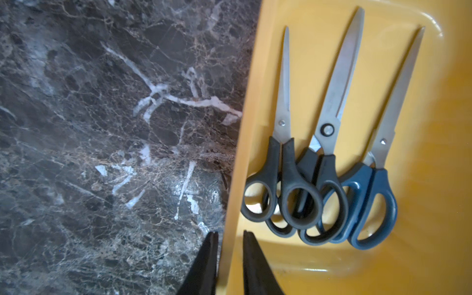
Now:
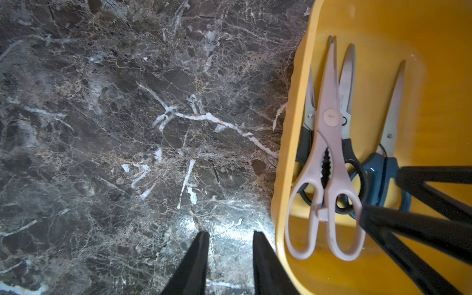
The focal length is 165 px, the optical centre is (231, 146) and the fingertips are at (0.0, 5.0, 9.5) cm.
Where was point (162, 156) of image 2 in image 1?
[151, 156]
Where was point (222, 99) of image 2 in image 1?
[234, 76]
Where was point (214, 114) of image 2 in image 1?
[223, 98]
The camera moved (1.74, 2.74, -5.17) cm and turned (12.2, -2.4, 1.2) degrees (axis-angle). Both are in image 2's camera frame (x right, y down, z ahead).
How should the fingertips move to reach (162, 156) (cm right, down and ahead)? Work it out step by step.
In image 1: (151, 156)
Lens distortion: small
With the camera's turn undone = (151, 156) rotated by (-12.2, 2.4, -1.2) degrees = (157, 193)
Shift in y = 193 - 156 = 37 px
Pixels from centre = 193 - 146 = 47 px
Depth = (focal length * move down - pixels from centre * move ahead) / shift = (165 * 2.74 - 47 * (-5.17)) / 37 = (452.1 - (-242.99)) / 37 = 695.09 / 37 = 18.8 cm
Right of the camera ≈ -7.8 cm
Down from the camera ≈ 1.0 cm
From the fingertips = (right, down, depth) - fingertips = (-7.8, 1.0, 18.8) - (0.0, 5.0, 9.5) = (-7.8, -4.0, 9.3) cm
Would closing now pinch that exact spot? no
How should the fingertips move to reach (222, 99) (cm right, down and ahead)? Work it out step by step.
In image 1: (234, 76)
Lens distortion: small
With the camera's turn undone = (234, 76) rotated by (-12.2, 2.4, -1.2) degrees = (240, 114)
Shift in x = 240 - 222 = 18 px
Pixels from centre = 240 - 231 = 9 px
Depth = (focal length * move right - pixels from centre * move ahead) / shift = (165 * 1.74 - 9 * (-5.17)) / 18 = (287.1 - (-46.53)) / 18 = 333.63 / 18 = 18.5 cm
Right of the camera ≈ -1.0 cm
Down from the camera ≈ -5.0 cm
From the fingertips = (right, down, depth) - fingertips = (-1.0, -5.0, 18.5) - (0.0, 5.0, 9.5) = (-1.0, -10.0, 9.0) cm
Would closing now pinch that exact spot? no
